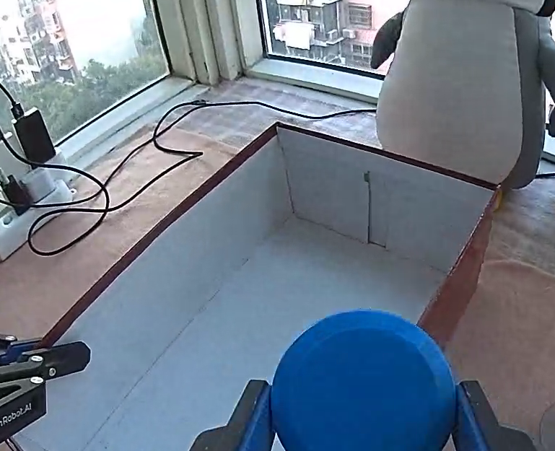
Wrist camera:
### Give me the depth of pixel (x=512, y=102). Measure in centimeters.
34.8

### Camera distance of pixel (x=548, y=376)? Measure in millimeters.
264

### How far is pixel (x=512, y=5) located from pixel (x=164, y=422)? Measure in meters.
0.429

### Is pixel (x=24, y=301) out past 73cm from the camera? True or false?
False.

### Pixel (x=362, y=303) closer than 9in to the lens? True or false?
False.

